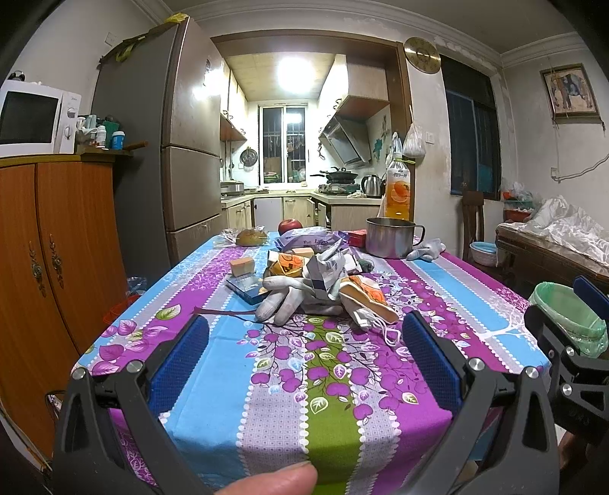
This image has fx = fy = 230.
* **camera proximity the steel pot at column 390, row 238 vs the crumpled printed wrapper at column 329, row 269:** the crumpled printed wrapper
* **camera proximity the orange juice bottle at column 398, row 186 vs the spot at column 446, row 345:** the spot at column 446, row 345
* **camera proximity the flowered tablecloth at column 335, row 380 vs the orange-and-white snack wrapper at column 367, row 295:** the flowered tablecloth
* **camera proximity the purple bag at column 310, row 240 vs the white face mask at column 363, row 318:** the white face mask
